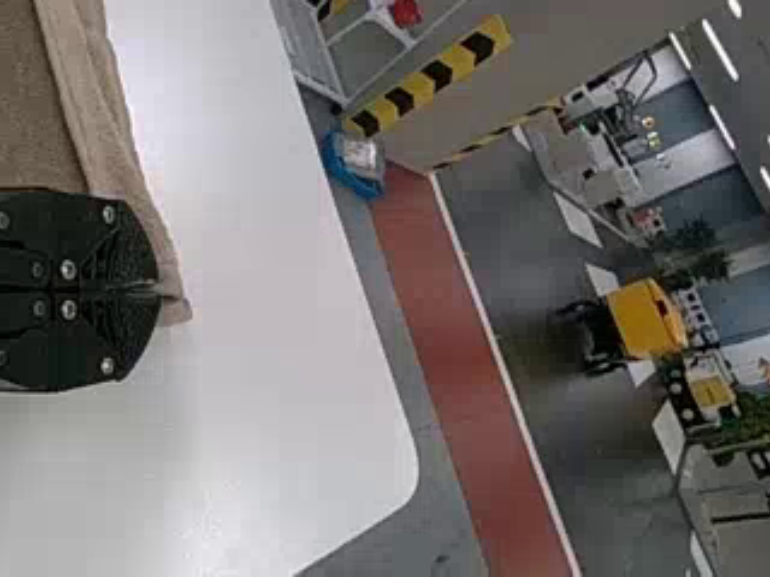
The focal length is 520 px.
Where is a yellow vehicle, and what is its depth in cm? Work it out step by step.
Location: (634, 323)
Endpoints: (613, 295), (635, 358)
Apparent size = √((635 - 613)² + (358 - 295)²) = 67 px
True size ≈ 52.1 cm
Distance from the camera = focal length · true size / apparent size = 520 · 52.1 / 67 = 404.4 cm
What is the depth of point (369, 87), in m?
2.304
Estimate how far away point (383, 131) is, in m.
2.440
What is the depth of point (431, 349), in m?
2.311
